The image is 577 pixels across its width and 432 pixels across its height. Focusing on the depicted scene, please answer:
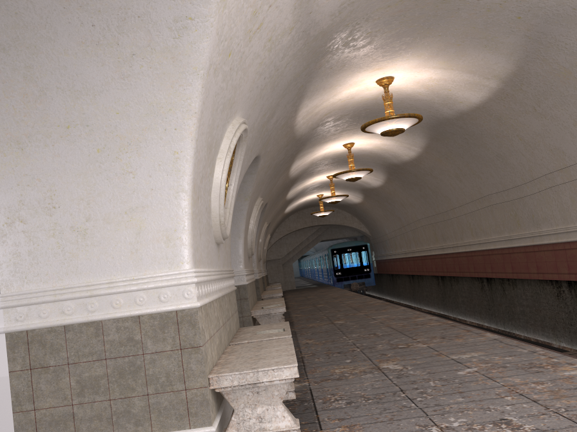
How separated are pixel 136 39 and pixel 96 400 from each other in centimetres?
231

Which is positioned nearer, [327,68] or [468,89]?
[327,68]

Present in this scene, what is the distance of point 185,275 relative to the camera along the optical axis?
3.78 meters

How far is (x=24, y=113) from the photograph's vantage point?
3581 mm

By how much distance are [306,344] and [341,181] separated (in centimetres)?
1264

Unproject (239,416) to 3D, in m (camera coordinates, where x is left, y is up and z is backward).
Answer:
(0.33, -1.37, -3.85)

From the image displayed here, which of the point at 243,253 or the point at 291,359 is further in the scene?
the point at 243,253

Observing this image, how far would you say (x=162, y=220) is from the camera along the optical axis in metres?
3.82

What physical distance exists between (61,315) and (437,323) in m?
6.47

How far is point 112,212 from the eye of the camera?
381cm

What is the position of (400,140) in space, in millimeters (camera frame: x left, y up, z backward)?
(-2646, 1788, -13671)

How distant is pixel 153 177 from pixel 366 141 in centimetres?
1083

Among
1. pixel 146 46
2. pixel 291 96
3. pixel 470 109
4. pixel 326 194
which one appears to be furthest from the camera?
pixel 326 194

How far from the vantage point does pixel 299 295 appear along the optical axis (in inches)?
900

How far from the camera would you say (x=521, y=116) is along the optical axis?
31.0 ft

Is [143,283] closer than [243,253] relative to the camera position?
Yes

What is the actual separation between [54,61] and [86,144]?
0.56 meters

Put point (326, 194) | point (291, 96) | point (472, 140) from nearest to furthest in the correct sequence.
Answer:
point (291, 96) < point (472, 140) < point (326, 194)

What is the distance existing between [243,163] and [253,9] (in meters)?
3.09

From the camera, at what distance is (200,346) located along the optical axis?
3.75m

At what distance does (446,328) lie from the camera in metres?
8.18

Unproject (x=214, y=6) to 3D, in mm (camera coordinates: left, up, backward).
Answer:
(423, 1193, -3272)

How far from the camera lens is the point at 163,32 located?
334 centimetres
